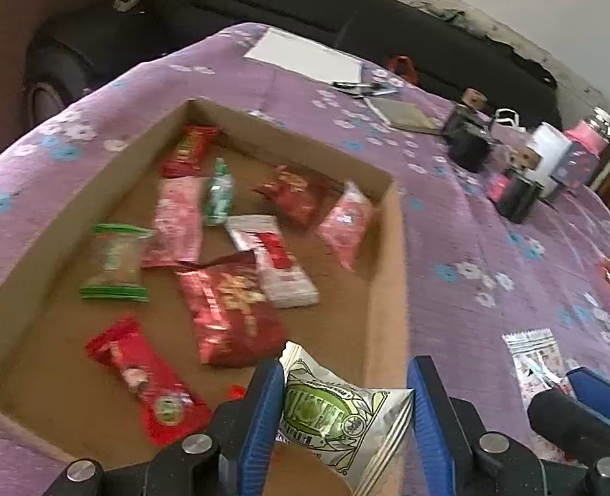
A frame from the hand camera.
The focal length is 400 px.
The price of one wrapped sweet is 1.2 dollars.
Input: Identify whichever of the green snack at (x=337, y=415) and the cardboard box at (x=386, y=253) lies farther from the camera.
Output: The cardboard box.
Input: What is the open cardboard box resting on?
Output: The open cardboard box is on a table covered with a floral cloth.
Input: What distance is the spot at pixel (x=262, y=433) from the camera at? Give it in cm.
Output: 8.8 cm.
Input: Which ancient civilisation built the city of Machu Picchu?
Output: Machu Picchu was built by the Inca civilisation.
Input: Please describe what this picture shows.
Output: A gripper with blue-lined fingers holds a white and green wrapped packet near an open cardboard box of small wrapped snacks on a table with a purple floral cloth.
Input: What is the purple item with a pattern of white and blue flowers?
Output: A tablecloth
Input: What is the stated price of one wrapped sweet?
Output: 1.2 dollars
